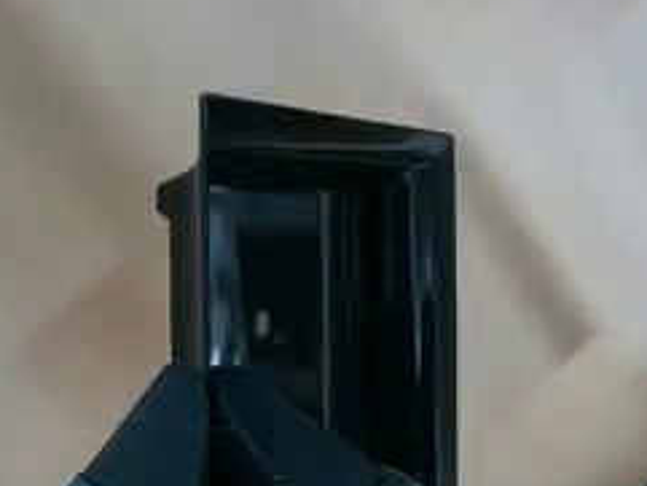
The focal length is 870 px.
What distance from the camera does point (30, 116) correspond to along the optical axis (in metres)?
0.199

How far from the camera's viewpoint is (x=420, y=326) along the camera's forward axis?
13.9 centimetres

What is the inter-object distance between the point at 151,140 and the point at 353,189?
0.084 m

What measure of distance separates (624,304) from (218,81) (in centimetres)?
13.2

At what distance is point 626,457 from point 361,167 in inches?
6.67

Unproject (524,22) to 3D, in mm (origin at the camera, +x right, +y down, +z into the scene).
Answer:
(52, -59, 251)

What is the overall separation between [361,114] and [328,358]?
0.352ft

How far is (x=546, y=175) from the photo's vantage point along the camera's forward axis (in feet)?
0.838

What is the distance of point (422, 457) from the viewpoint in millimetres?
136

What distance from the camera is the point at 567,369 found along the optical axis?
260 millimetres

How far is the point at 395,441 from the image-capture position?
13.8cm

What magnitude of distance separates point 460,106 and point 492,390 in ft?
0.253

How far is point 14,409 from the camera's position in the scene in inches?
7.81

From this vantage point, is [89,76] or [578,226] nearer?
[89,76]

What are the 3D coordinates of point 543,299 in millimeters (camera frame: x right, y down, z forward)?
(58, 16, 256)

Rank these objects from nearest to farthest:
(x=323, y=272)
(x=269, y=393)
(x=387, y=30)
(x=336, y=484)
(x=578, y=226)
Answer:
(x=336, y=484) → (x=269, y=393) → (x=323, y=272) → (x=387, y=30) → (x=578, y=226)

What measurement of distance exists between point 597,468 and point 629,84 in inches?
4.24

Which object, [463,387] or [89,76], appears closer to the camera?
[89,76]

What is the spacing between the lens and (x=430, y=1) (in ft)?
0.788

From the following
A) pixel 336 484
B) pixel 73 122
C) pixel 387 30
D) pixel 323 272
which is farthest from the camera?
pixel 387 30

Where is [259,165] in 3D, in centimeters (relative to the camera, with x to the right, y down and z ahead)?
(-1.0, -1.2, 13.1)

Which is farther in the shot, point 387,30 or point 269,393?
point 387,30

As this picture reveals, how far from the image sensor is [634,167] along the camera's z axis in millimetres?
267
